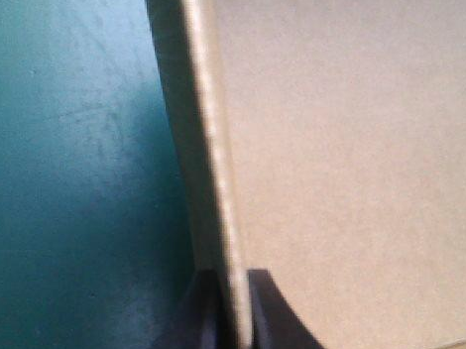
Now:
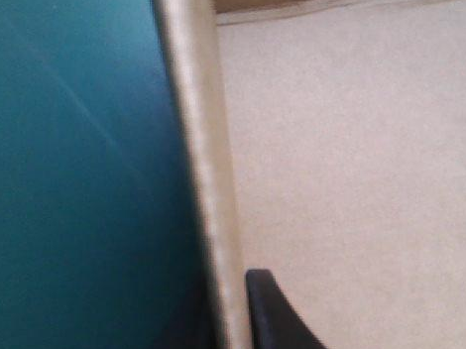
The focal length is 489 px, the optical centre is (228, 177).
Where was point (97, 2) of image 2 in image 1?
out of view
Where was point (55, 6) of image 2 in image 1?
out of view
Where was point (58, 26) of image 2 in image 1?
out of view
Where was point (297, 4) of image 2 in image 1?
out of view
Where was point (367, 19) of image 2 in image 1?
out of view
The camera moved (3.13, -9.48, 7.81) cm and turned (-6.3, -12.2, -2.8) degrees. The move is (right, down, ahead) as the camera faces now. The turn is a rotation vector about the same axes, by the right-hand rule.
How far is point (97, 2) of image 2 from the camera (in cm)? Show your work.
Same point in image 1: out of view, so can't triangulate
Depth by eye ~ 17.7 cm
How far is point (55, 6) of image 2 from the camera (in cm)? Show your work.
Same point in image 1: out of view, so can't triangulate
Depth by eye ~ 17.7 cm
